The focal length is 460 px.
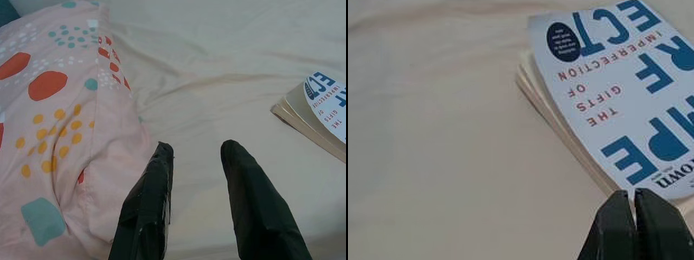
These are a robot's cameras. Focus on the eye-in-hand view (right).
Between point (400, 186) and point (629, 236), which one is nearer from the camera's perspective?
point (629, 236)

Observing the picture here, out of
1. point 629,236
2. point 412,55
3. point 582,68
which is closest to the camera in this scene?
point 629,236

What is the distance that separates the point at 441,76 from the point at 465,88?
31 mm

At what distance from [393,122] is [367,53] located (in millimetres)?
101

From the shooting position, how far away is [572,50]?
377 mm

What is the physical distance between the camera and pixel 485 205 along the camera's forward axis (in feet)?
1.215

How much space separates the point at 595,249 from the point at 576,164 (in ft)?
0.938

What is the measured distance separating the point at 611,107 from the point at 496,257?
5.73 inches

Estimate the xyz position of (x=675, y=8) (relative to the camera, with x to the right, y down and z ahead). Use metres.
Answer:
(0.149, -0.118, 0.426)

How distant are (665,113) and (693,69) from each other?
5.4cm

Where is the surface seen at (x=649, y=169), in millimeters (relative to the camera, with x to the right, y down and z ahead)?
(93, 28, 317)

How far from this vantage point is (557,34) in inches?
14.77

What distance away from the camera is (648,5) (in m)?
0.417

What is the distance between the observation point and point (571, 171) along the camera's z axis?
0.365 metres

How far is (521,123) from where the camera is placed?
1.324 feet

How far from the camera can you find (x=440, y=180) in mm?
394

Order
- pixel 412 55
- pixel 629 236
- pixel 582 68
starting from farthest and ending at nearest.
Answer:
pixel 412 55, pixel 582 68, pixel 629 236

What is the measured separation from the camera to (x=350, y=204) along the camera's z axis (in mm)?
405

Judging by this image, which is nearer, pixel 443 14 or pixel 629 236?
pixel 629 236

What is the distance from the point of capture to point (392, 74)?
1.557 feet

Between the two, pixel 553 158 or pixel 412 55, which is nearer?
pixel 553 158

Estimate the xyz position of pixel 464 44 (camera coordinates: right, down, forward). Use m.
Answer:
(-0.055, -0.086, 0.473)

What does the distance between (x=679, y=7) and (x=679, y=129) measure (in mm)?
152
